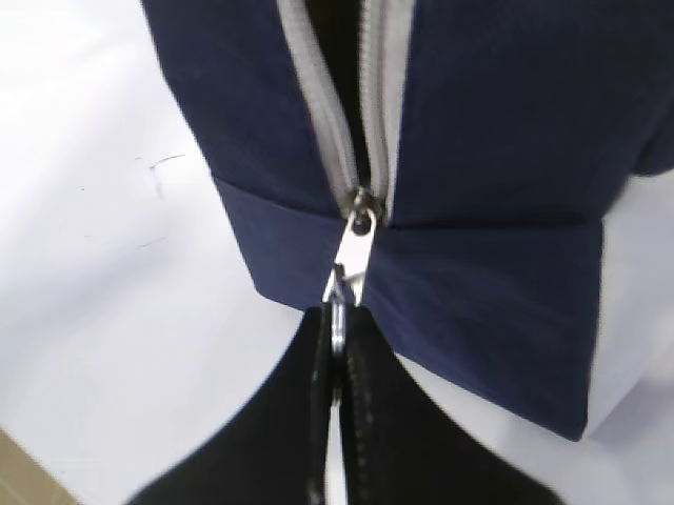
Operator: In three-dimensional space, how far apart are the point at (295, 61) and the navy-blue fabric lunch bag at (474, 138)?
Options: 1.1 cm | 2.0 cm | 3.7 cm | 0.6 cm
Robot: 3.7 cm
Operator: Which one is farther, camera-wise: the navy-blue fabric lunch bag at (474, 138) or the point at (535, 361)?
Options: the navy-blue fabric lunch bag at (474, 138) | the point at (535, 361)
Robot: the point at (535, 361)
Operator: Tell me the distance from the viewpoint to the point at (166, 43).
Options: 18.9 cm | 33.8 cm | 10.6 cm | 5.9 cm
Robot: 10.6 cm
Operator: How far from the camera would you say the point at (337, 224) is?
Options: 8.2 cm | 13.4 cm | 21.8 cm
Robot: 13.4 cm
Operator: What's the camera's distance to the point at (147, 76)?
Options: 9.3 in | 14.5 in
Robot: 14.5 in
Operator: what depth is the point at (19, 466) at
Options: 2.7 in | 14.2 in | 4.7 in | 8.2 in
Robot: 8.2 in
